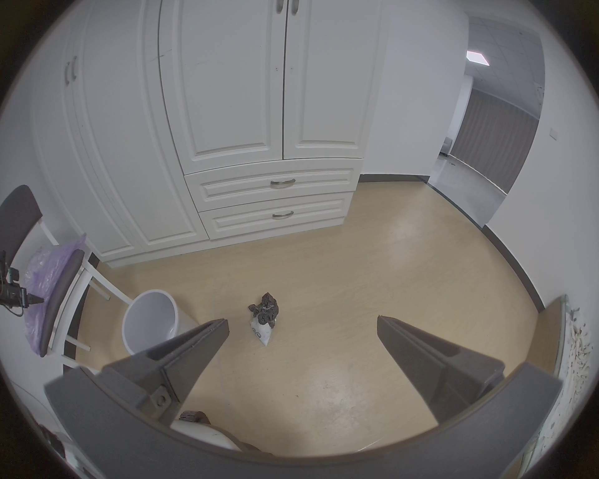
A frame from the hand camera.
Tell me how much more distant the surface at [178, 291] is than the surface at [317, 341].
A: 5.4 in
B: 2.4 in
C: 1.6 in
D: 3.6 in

D

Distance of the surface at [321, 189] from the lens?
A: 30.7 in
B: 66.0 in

A

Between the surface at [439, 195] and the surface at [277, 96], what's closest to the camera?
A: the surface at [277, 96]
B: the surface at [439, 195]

A

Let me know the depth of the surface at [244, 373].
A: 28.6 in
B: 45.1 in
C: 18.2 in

C

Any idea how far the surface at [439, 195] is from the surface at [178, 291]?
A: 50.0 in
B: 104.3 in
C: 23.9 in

B

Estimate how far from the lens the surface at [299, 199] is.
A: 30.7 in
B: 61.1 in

A

